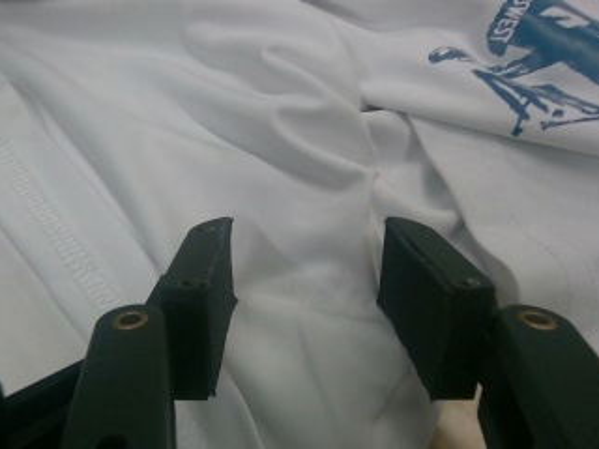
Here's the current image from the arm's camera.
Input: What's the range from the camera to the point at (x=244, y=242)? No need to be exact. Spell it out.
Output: eleven centimetres
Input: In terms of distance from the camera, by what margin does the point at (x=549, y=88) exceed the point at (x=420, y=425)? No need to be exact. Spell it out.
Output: five centimetres
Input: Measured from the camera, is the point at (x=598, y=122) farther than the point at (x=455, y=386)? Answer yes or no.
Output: yes
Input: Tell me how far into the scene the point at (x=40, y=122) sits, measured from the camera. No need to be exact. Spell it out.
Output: fourteen centimetres
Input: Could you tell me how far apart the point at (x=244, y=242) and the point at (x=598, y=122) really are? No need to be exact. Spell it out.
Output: eleven centimetres
